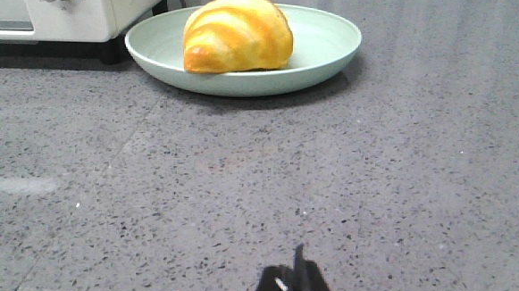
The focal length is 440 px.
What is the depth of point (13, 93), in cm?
33.8
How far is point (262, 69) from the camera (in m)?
0.332
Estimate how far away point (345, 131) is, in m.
0.292
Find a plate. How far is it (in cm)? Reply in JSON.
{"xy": [326, 38], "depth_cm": 41.2}
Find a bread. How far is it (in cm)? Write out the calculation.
Location: (238, 32)
Endpoints: (183, 36), (288, 28)
Apparent size = sqrt((288 - 183)^2 + (36 - 28)^2) = 105 px
Actual size ≈ 7.6 cm
Depth = focal length * actual size / apparent size = 440 * 7.6 / 105 = 31.8 cm
